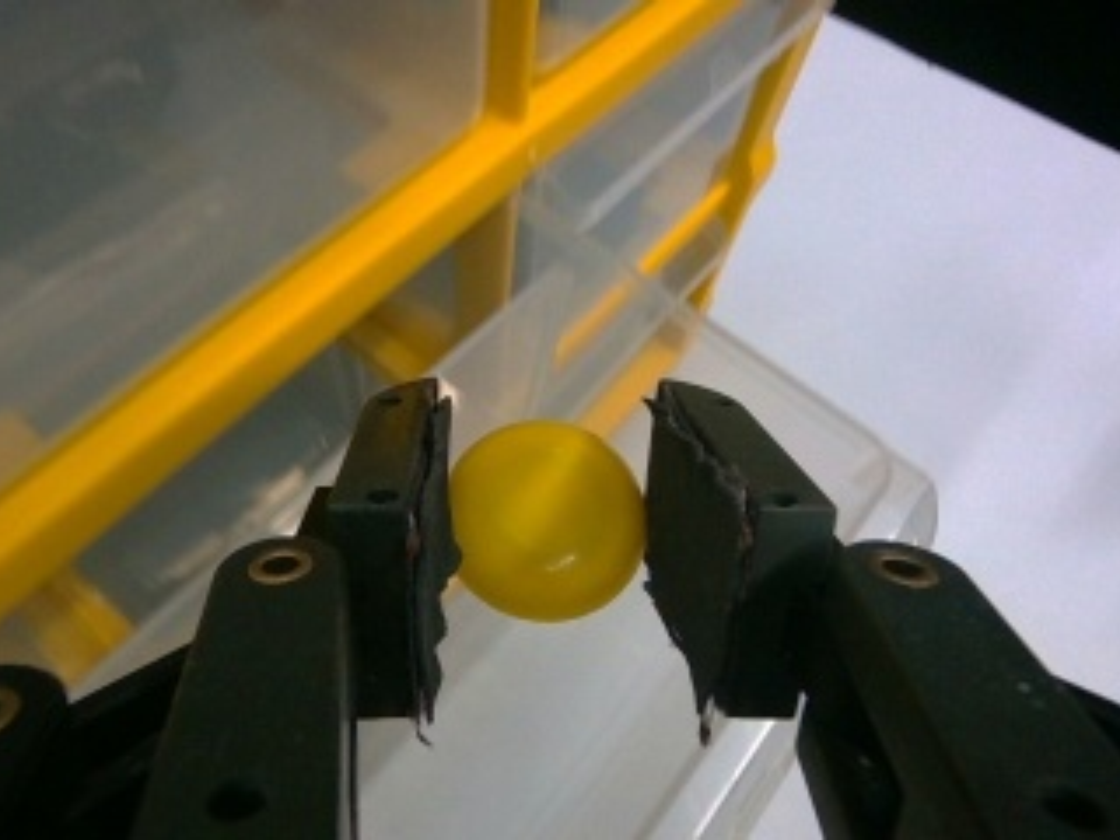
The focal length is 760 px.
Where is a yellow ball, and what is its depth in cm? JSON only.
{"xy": [544, 495], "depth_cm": 8.9}
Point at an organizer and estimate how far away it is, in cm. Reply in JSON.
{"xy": [64, 334], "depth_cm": 9.1}
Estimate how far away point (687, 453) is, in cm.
8.4
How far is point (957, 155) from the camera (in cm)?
43.9
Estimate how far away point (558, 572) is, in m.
0.086
